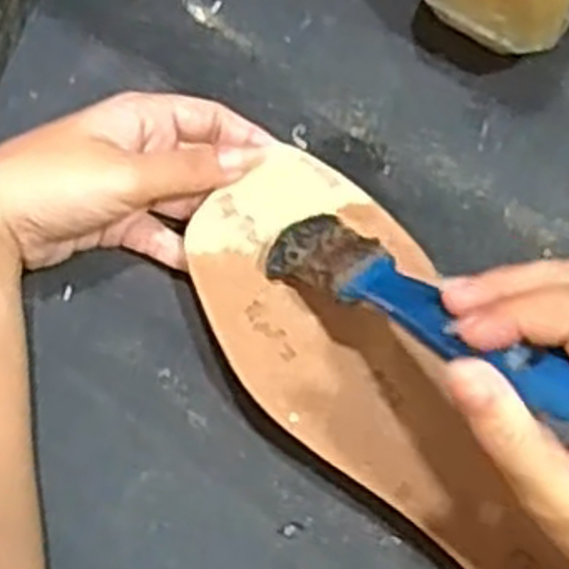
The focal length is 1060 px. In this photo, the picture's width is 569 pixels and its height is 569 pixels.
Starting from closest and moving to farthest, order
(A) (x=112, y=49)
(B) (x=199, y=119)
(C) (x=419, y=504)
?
(C) (x=419, y=504), (B) (x=199, y=119), (A) (x=112, y=49)

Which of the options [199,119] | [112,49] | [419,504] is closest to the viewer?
[419,504]

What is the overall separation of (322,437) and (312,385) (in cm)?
2.0

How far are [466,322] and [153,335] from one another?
17.4cm

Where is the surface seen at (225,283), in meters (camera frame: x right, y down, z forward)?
(-0.023, 0.000, 0.413)

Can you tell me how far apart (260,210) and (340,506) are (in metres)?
0.122

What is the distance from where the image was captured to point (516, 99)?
498mm

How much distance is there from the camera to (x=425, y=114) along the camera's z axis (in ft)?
1.669

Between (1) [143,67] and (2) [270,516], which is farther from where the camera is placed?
(1) [143,67]

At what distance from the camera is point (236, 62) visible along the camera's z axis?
0.514m

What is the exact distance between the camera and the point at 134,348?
1.430 ft

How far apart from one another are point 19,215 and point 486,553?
0.214 meters

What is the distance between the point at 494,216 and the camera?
49.1cm

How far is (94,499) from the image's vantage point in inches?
16.32

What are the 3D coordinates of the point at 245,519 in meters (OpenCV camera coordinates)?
(-0.015, 0.093, 0.410)

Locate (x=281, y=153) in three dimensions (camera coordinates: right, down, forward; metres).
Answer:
(-0.001, -0.053, 0.431)

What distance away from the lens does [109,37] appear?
0.485m

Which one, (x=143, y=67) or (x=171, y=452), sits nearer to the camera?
(x=171, y=452)

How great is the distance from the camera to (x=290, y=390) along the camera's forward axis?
15.60 inches

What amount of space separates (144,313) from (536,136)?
0.657 ft

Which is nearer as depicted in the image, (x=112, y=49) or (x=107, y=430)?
(x=107, y=430)

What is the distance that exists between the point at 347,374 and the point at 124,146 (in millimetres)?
123

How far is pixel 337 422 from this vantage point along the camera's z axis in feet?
1.288
